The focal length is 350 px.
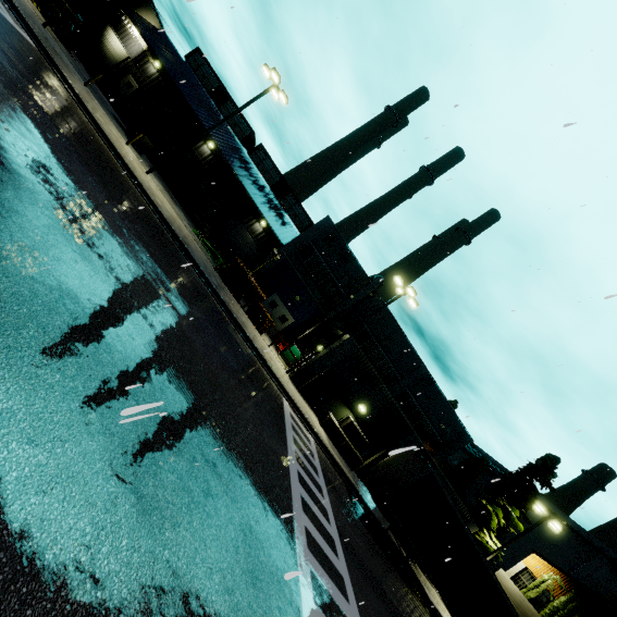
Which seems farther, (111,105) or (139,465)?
(111,105)

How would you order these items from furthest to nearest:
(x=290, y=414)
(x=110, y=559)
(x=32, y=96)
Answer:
(x=290, y=414) → (x=32, y=96) → (x=110, y=559)

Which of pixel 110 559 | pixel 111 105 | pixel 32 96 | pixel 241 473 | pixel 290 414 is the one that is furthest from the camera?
pixel 111 105

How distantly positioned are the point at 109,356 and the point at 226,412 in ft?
13.2

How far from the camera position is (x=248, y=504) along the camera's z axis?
671 cm

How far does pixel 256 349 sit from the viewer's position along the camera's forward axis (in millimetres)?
18277

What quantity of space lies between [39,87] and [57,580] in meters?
15.5

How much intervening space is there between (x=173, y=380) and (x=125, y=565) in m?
4.03

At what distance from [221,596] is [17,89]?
524 inches

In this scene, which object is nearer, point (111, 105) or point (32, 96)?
point (32, 96)

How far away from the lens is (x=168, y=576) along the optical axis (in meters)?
3.76

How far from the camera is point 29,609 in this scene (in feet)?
7.87

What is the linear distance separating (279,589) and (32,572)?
178 inches

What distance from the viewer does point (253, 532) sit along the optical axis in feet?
20.2

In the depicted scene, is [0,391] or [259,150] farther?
[259,150]

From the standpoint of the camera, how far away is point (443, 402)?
108 ft

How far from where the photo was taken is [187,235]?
834 inches

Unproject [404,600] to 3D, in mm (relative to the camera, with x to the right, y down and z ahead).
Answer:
(3918, 12092, 14200)

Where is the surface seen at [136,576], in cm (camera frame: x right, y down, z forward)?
(-177, 274, 339)

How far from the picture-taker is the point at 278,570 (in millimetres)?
6125

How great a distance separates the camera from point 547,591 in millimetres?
23033

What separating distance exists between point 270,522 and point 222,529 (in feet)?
6.85

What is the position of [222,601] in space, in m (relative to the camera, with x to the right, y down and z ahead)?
(-1.12, 3.78, 4.31)
